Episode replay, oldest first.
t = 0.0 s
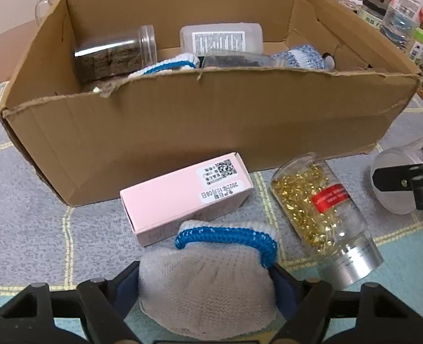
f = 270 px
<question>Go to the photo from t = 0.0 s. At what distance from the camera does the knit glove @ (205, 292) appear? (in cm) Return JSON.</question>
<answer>{"answer_cm": 11.4}</answer>
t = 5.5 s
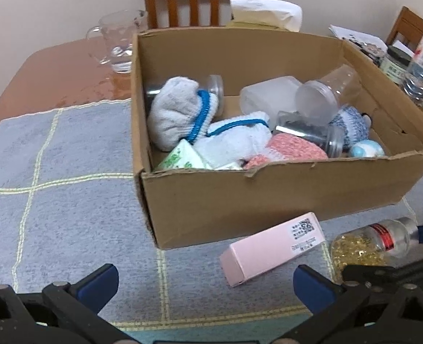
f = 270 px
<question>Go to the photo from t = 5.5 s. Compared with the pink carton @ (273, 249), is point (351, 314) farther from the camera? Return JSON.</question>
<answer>{"answer": false}</answer>
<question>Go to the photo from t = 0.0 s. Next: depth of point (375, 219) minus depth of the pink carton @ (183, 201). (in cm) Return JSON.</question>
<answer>{"answer_cm": 4.2}</answer>
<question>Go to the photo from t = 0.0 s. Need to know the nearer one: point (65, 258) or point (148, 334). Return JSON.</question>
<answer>{"answer": "point (148, 334)"}</answer>
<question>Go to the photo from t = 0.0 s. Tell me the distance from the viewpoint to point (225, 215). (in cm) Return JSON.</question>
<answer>{"answer_cm": 19.1}</answer>
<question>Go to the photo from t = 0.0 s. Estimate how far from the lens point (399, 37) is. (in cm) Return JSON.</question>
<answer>{"answer_cm": 33.6}</answer>
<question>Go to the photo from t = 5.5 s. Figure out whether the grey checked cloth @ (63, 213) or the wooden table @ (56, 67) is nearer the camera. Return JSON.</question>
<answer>{"answer": "grey checked cloth"}</answer>
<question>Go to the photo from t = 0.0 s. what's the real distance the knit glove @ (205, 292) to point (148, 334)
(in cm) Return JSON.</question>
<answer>{"answer_cm": 6.3}</answer>
